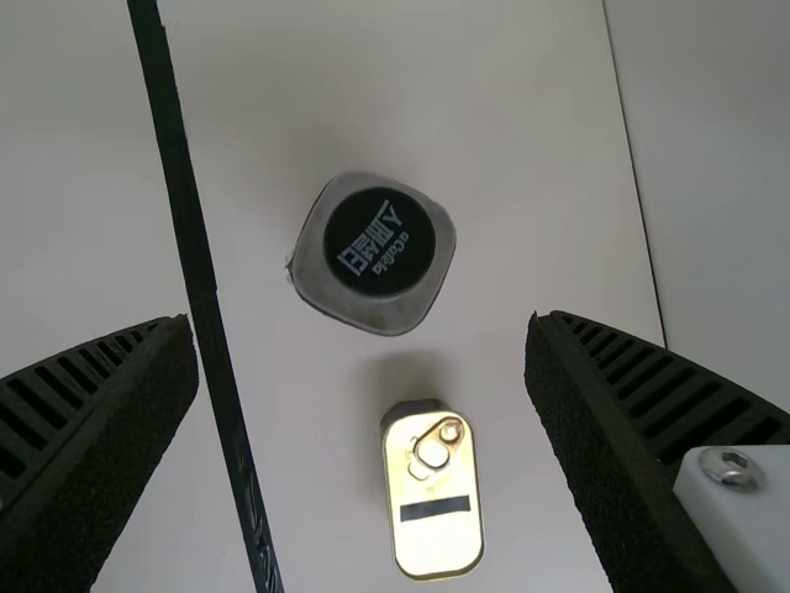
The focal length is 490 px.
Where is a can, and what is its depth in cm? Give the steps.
Position in the image: (428, 439)
Endpoints: (388, 493), (478, 484)
Size in the image = √((478 − 388)² + (493 − 484)²) = 90 px
True size ≈ 5.4 cm
Distance = focal length × true size / size in the image = 490 × 5.4 / 90 = 29.4 cm
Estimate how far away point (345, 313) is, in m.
0.208
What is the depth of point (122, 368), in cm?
9.1
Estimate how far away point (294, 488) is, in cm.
32.9
